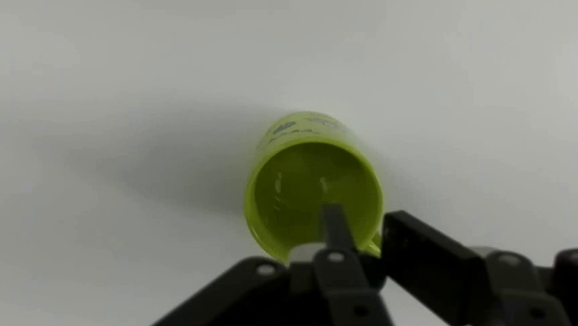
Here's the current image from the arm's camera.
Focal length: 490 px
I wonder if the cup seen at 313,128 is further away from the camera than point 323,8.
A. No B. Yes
A.
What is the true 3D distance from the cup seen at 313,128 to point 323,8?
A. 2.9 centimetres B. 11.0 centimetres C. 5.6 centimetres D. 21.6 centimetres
B.
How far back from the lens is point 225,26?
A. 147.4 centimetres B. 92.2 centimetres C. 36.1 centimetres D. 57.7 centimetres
C.
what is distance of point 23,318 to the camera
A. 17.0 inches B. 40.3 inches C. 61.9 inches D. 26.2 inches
A.
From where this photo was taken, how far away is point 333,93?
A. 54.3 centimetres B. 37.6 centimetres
B.
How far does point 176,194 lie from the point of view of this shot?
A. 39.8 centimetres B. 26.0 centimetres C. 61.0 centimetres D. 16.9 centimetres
A.
